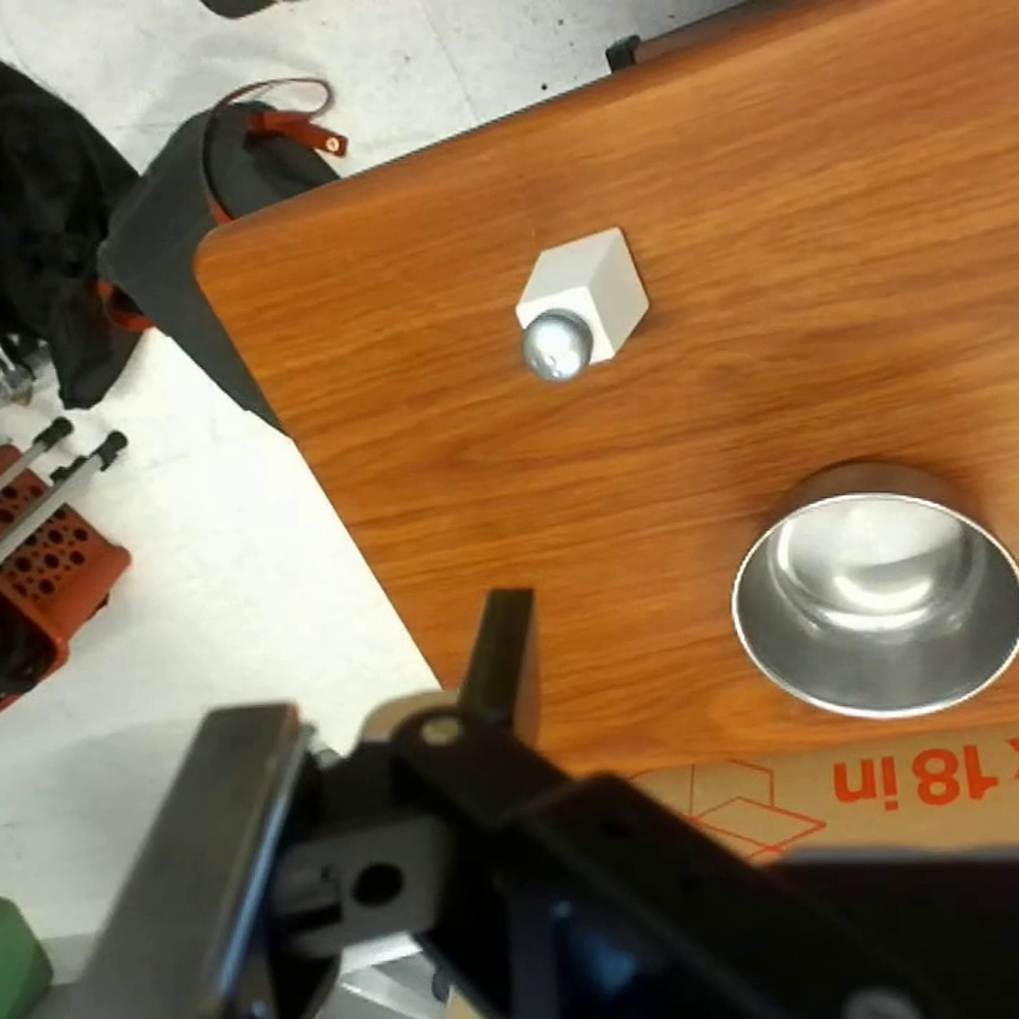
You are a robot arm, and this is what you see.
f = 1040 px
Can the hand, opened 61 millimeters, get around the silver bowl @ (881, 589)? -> No
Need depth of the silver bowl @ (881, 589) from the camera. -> ~0.482 meters
